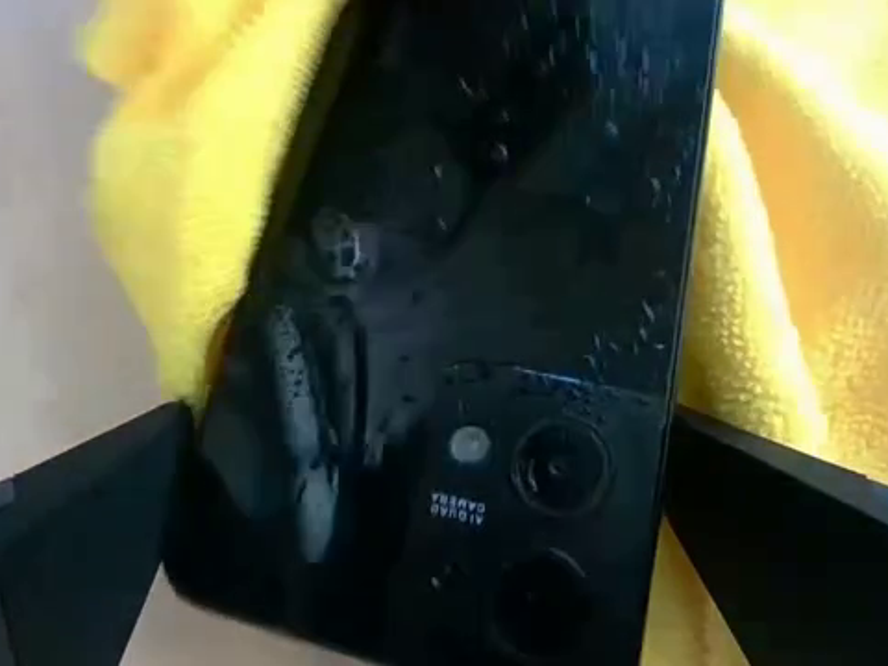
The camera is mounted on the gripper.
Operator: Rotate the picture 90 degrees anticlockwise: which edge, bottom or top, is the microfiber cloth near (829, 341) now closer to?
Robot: Top
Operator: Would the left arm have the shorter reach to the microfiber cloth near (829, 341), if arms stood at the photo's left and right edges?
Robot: No
